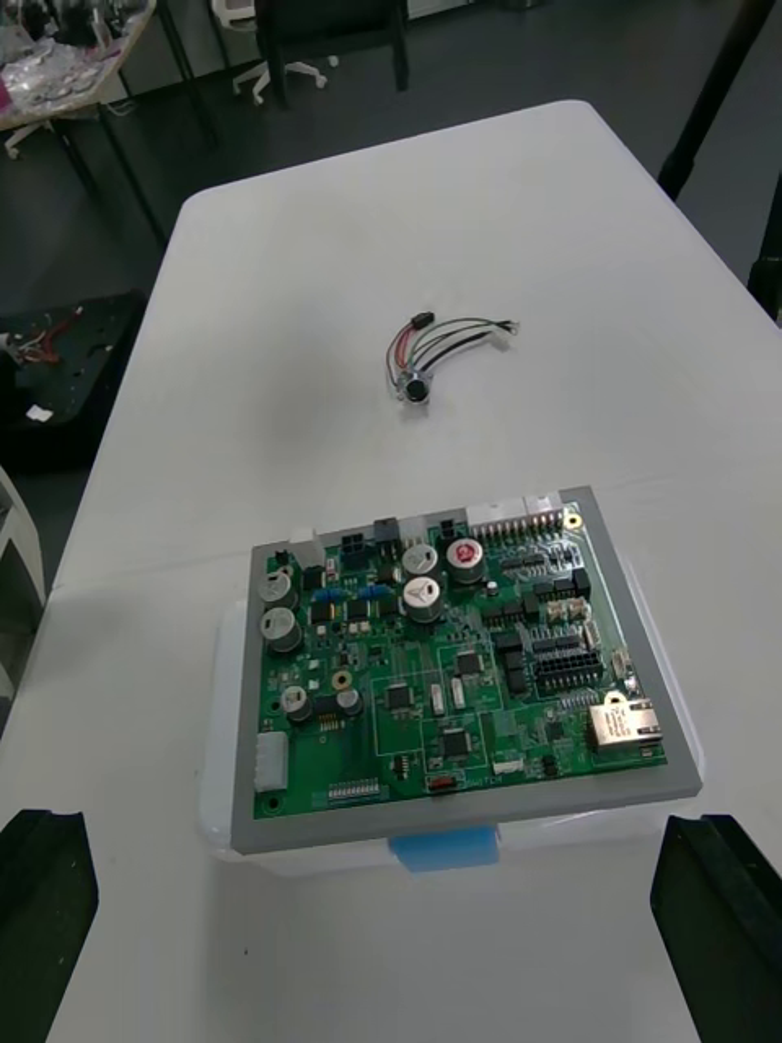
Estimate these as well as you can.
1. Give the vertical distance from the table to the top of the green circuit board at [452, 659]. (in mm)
162mm
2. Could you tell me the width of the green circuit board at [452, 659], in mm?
170mm
